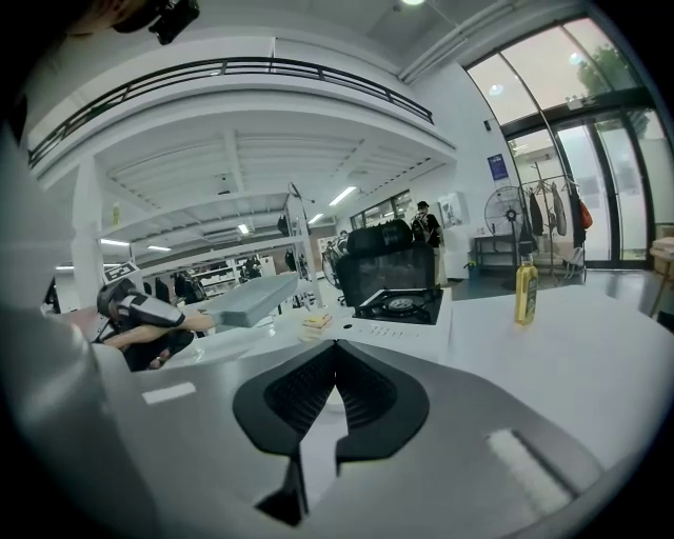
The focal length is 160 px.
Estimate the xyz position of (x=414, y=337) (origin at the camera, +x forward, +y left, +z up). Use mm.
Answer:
(264, -141, -135)

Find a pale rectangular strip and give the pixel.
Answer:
[170,394]

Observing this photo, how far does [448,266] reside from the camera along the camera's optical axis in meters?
2.863

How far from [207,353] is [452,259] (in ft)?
12.797

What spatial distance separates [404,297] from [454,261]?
10.091 ft

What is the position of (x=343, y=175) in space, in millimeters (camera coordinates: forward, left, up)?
(2939, -109, 1790)

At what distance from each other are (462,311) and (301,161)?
3013mm

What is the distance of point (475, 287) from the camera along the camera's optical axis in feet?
7.026

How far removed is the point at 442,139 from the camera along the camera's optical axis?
215.3cm

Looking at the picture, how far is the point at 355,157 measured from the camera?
2.440 m

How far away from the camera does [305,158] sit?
94.58 inches

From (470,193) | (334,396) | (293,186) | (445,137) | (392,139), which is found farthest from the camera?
(470,193)

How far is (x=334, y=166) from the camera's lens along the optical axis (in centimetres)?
286.3

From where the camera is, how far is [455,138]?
2.315 meters

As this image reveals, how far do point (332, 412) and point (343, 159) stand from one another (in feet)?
10.881

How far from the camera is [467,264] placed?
2473 millimetres

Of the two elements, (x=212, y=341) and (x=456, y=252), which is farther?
(x=456, y=252)

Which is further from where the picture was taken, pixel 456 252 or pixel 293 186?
pixel 456 252
